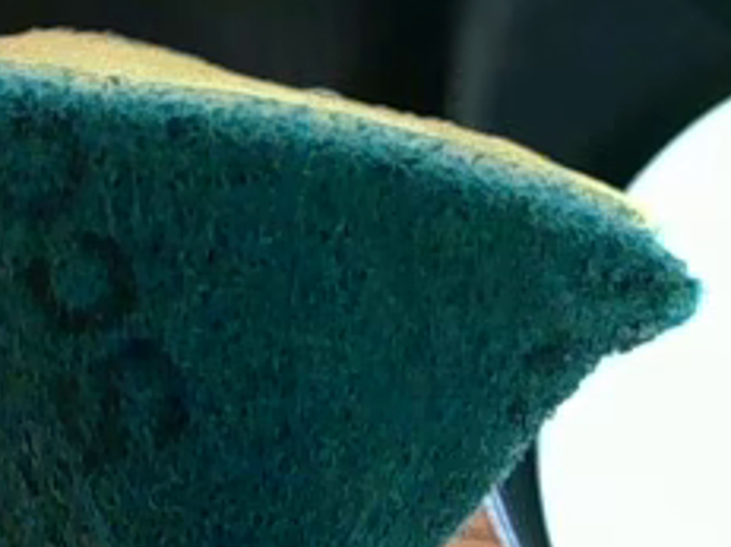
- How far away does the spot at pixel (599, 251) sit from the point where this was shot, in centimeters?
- Roughly 7.9 cm
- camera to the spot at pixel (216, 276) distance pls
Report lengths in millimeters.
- Roughly 76 mm
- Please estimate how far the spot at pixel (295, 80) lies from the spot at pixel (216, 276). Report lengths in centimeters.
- Roughly 17.5 cm
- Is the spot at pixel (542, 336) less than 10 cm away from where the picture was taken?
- Yes
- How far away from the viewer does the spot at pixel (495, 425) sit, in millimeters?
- Roughly 81 mm
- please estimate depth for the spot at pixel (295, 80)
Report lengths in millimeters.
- Roughly 245 mm
